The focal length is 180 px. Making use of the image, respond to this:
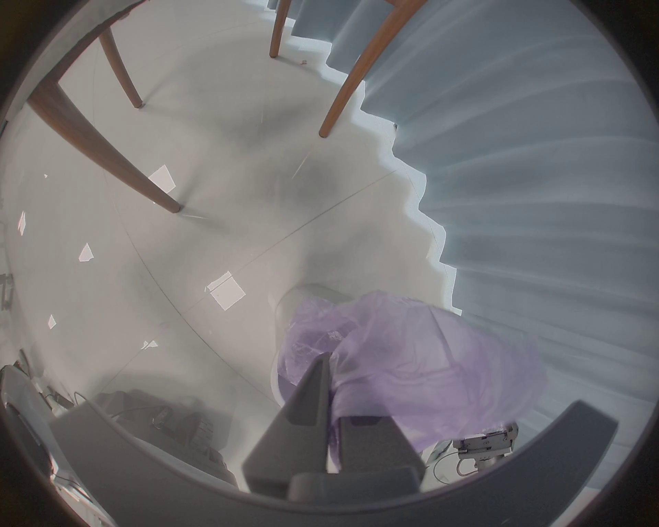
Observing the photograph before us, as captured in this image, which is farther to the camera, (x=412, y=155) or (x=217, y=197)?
(x=412, y=155)

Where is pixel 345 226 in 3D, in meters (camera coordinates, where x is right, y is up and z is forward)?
(0.044, 0.097, 0.474)

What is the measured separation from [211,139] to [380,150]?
0.476 m

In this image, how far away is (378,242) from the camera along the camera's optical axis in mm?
516

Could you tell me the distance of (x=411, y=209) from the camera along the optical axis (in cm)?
54.9

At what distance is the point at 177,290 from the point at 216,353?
192 millimetres

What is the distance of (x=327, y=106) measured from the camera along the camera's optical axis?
0.413 meters

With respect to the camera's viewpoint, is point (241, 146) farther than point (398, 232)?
No

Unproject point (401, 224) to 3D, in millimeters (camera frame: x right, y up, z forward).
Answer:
(228, 121, 539)

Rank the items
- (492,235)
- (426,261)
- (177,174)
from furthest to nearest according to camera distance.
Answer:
(426,261) → (492,235) → (177,174)

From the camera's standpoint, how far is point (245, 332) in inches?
16.19

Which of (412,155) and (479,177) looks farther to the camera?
(412,155)

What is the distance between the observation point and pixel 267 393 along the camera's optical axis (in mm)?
443

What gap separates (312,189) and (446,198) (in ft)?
1.209

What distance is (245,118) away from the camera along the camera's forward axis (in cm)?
35.0

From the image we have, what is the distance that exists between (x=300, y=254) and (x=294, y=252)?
1.7 cm

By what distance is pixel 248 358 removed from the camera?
41.8cm

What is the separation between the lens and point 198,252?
358mm

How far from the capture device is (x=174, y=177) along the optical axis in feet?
1.030

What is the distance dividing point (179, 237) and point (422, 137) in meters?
0.632

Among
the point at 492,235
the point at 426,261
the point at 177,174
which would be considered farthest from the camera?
the point at 426,261

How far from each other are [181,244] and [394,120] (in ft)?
2.217

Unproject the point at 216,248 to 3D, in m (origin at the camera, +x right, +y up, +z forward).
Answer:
(-0.262, 0.034, 0.372)
